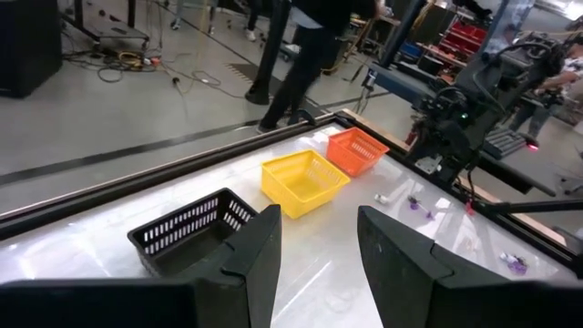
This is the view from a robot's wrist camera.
> Now find how far the spot at (120, 139) is from the spot at (379, 159). (in cm) Round it. Write numbers in words.
one hundred sixty-seven centimetres
> the camera and the spot at (120, 139) more than 80 centimetres apart?
yes
> Please identify which of the spot at (382, 175) and the spot at (322, 220) is nearest the camera.
the spot at (322, 220)
> Depth estimate for the spot at (186, 227), please. (in cm) Round it. Write numbers in words.
forty centimetres
> What is the depth value of the spot at (516, 48) (cm)? Round it. Write numbers in words.
fifty-nine centimetres
> From where this photo was taken, how far away is the spot at (476, 214) (cm)? Round it. Write numbers in words.
seventy-six centimetres
